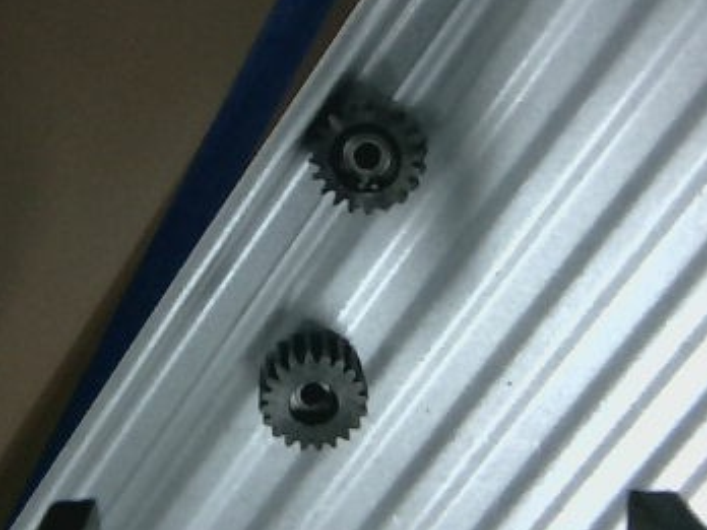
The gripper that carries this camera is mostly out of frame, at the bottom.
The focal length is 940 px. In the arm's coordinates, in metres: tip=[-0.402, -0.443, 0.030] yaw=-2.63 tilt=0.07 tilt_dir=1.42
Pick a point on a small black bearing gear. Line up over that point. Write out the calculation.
Small black bearing gear: at (313, 392)
Spot straight below the gripper: (352, 429)
Gap right in the picture ≈ -0.008 m
Gap up in the picture ≈ 0.011 m
Picture right, in the arm's axes = (cos(yaw), sin(yaw)) = (cos(-2.63), sin(-2.63)) = (-0.872, -0.490)
Picture up, in the arm's axes = (-sin(yaw), cos(yaw)) = (0.490, -0.872)
Move = gap right × picture right + gap up × picture up = -0.008 × (-0.872, -0.490) + 0.011 × (0.490, -0.872) = (0.012, -0.006) m
Target = tip + move = (-0.402, -0.443) + (0.012, -0.006) = (-0.390, -0.449) m
Distance to move = √(0.012² + (-0.006)²) = 0.013 m
Lined up already (within 0.02 m)? 0.013 < 0.02, so yes
